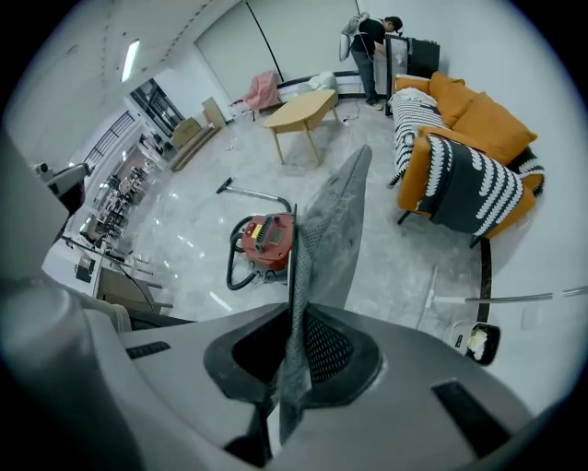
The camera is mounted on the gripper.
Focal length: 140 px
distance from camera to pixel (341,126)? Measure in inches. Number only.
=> 57
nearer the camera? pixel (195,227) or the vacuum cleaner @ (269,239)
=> vacuum cleaner @ (269,239)
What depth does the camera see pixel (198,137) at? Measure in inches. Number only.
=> 128
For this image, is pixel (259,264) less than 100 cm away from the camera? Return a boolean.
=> True
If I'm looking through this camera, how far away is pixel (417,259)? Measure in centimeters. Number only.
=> 66
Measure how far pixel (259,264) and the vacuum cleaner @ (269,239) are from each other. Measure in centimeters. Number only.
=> 12
